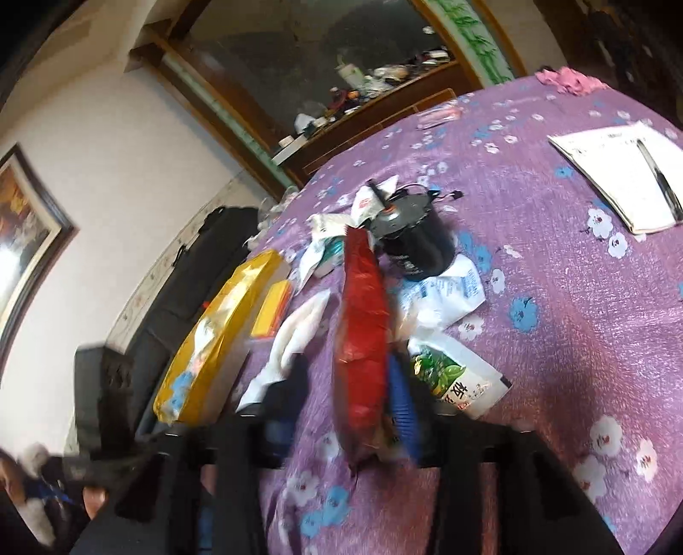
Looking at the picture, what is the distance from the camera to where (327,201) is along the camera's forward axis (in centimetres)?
51.7

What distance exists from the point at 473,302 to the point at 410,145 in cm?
41.9

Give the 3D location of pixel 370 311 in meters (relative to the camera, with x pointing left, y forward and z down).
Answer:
(-0.014, 0.143, 0.010)

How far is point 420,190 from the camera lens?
29.2 centimetres

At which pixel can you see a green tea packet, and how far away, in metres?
[456, 375], 0.126 metres

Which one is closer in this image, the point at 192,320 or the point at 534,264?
the point at 534,264

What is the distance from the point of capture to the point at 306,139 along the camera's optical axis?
4.285 feet

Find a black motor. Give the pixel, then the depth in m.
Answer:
(410, 239), 0.167 m

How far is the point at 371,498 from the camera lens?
0.368 ft

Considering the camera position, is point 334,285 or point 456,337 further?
point 334,285

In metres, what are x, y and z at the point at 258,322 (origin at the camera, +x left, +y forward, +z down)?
(0.103, 0.301, 0.034)

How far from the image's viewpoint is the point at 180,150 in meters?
1.412

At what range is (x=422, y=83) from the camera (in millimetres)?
853

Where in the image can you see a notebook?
(619, 170)

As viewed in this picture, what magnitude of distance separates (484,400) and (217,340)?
0.951ft

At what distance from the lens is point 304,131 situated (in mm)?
1266

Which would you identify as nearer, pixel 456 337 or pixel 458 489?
pixel 458 489

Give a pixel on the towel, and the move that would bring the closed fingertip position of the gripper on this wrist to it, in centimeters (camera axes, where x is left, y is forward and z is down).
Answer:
(299, 328), offset (4.1, 9.6, -0.6)

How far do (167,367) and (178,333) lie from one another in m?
0.180

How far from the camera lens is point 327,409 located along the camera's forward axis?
0.175 metres

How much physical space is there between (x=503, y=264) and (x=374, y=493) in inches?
6.59
